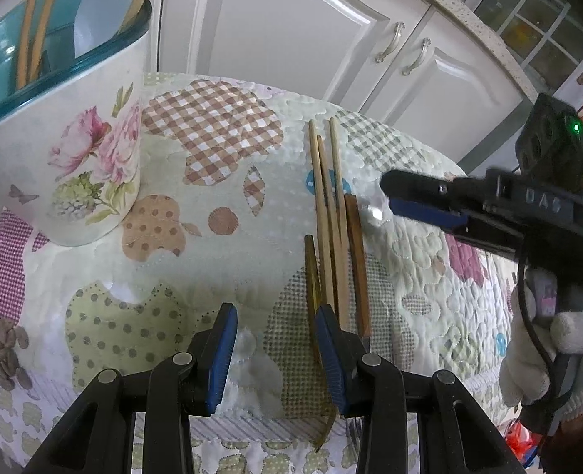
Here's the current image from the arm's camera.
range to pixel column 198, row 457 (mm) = 94
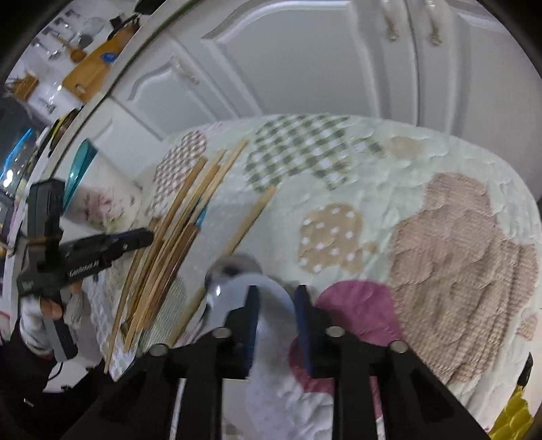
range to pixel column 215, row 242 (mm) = 170
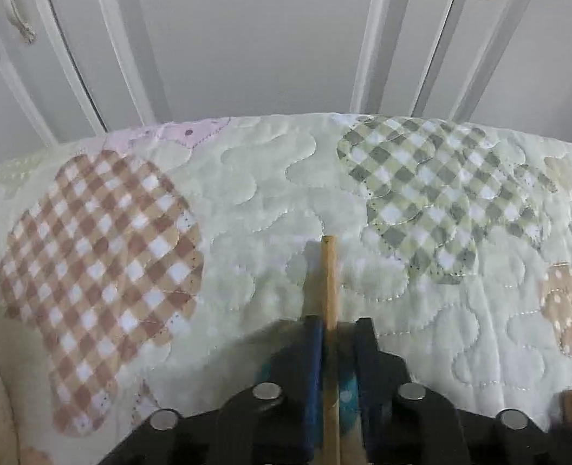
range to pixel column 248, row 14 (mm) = 296
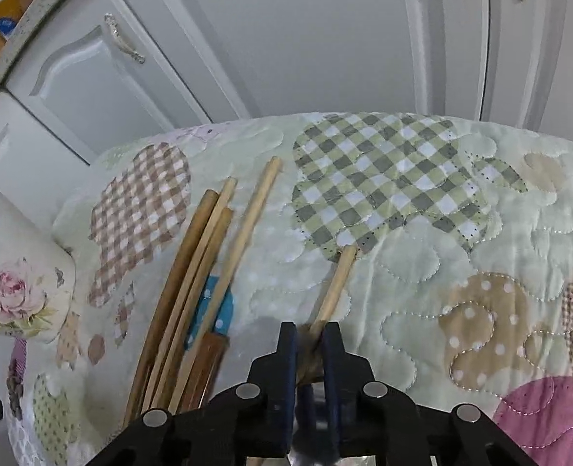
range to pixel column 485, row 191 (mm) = 123
